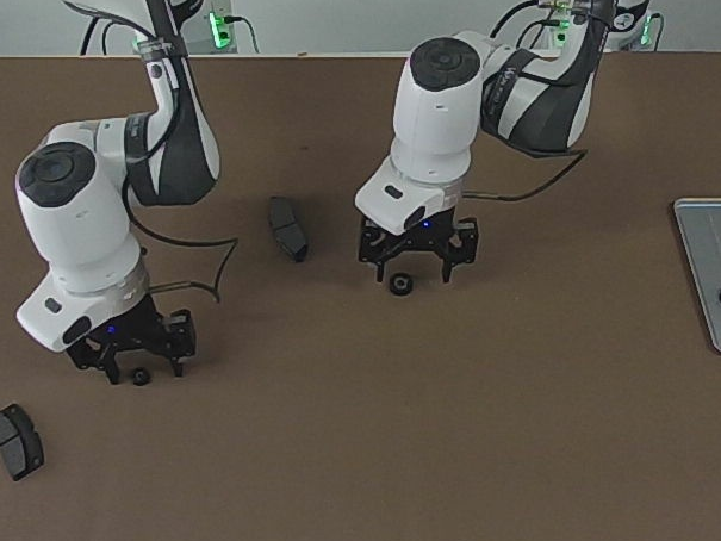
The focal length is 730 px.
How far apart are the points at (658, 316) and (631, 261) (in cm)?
8.7
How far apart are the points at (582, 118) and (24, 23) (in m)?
1.713
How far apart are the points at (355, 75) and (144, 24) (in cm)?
51.7
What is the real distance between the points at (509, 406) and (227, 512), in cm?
34.9
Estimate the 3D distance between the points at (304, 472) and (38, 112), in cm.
71.9
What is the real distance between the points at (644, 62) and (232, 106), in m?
0.691
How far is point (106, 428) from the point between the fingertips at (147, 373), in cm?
7.7
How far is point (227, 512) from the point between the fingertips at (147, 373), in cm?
20.3
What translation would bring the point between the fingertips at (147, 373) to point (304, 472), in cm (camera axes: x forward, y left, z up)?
-6.8, -20.5, -9.7
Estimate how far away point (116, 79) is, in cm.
120.4
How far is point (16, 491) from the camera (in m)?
0.823
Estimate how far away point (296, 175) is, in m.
1.099
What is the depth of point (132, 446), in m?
0.857
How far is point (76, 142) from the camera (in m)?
0.685
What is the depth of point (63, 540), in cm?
79.5
